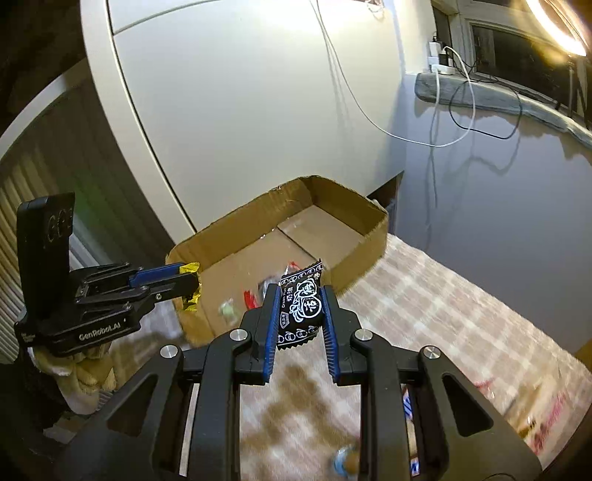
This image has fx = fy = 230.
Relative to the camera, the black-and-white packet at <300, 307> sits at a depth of 109 mm.
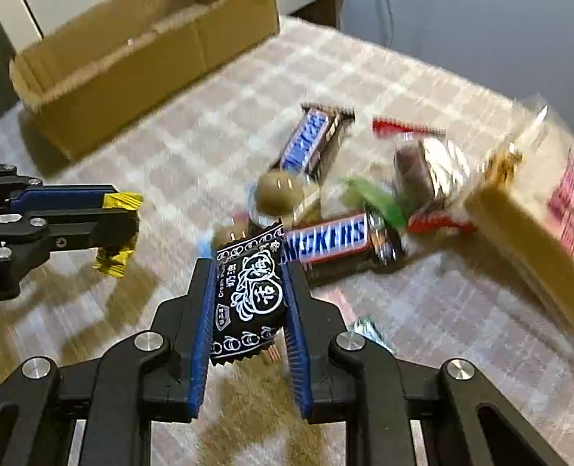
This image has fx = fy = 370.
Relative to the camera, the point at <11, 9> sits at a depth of 274 mm.
